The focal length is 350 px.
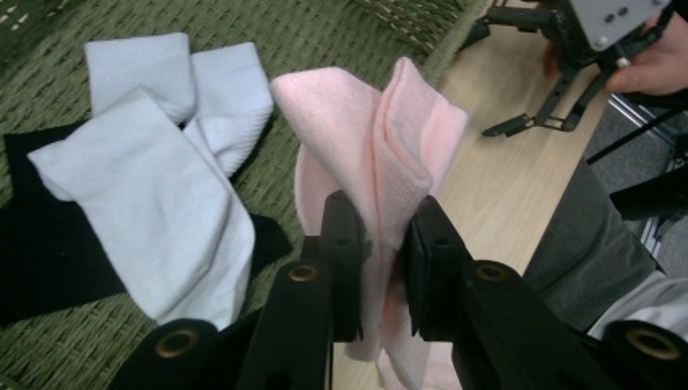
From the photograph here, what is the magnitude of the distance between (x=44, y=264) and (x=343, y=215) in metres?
0.234

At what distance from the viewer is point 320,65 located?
0.967 feet

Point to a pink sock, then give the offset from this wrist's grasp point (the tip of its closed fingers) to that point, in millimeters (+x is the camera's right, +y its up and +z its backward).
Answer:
(382,155), offset (0, 17, 18)

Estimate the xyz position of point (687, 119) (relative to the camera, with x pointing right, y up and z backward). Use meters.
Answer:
(1.218, 0.264, -1.235)

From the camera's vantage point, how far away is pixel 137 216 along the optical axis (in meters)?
0.223

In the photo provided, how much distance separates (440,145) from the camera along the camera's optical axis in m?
0.117

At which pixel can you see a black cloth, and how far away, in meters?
[39,262], 0.221 meters

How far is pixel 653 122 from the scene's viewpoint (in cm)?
53.3

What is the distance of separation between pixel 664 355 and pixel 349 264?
0.053 meters

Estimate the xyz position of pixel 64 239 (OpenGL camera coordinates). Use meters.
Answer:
(-0.179, -0.029, -0.224)

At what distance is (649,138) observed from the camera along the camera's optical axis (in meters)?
1.198

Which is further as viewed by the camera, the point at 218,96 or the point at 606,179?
the point at 606,179

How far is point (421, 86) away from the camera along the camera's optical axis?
11.4 centimetres

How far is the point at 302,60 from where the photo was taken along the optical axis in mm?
291

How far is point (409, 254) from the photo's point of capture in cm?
9.0

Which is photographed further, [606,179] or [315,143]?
[606,179]

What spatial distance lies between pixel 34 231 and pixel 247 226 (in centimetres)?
13.0

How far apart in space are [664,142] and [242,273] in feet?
5.084

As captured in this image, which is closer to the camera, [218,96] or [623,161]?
[218,96]
